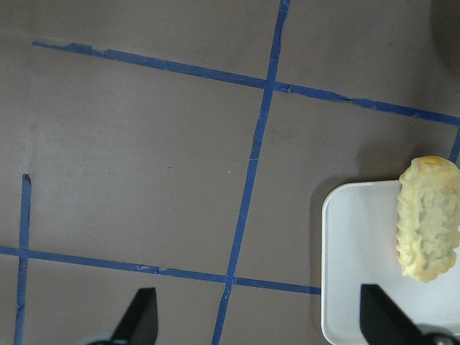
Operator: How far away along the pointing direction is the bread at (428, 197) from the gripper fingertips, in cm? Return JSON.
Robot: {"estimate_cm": 19.6}
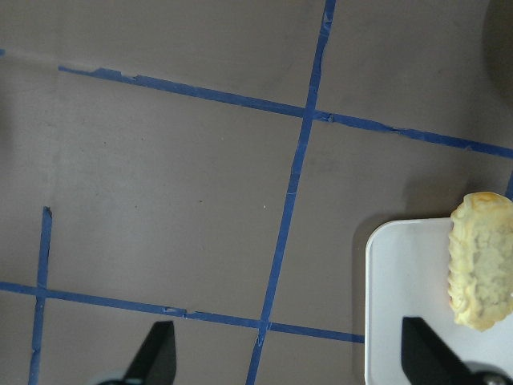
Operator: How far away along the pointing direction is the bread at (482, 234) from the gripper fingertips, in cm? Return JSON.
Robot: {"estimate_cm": 20.0}
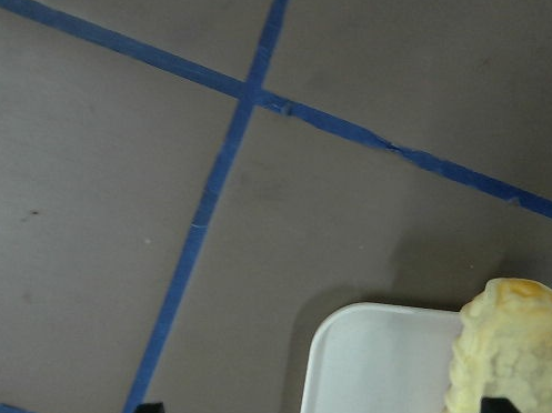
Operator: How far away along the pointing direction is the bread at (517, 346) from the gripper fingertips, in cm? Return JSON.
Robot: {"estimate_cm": 11.9}
